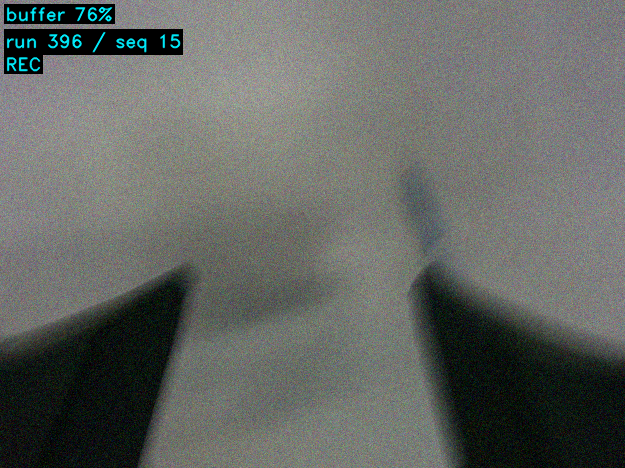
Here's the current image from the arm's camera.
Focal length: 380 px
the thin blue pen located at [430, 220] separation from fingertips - 10.7 centimeters
